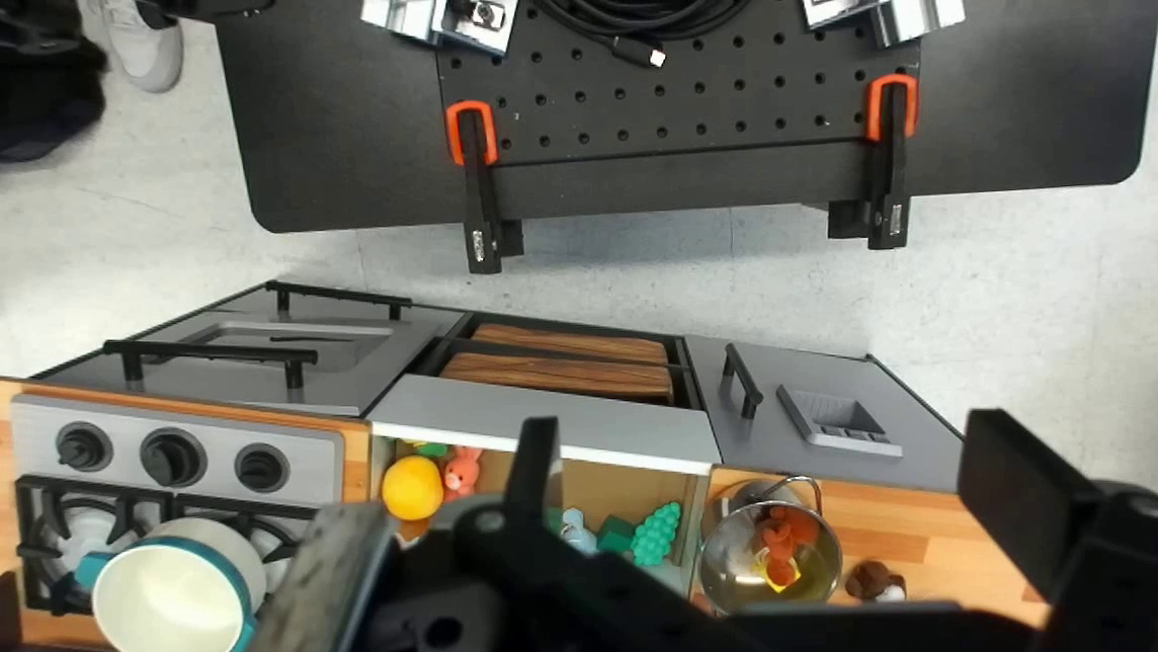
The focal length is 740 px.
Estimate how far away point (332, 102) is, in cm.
48.1
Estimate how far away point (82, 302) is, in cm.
117.0
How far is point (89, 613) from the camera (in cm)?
69.1
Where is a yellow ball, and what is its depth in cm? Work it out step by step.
Position in the image: (411, 479)
Edges: (412, 456), (412, 519)
Apparent size = 519 − 456 = 63 px
True size ≈ 6.3 cm
Distance from the camera = focal length × true size / apparent size = 740 × 6.3 / 63 = 74.0 cm
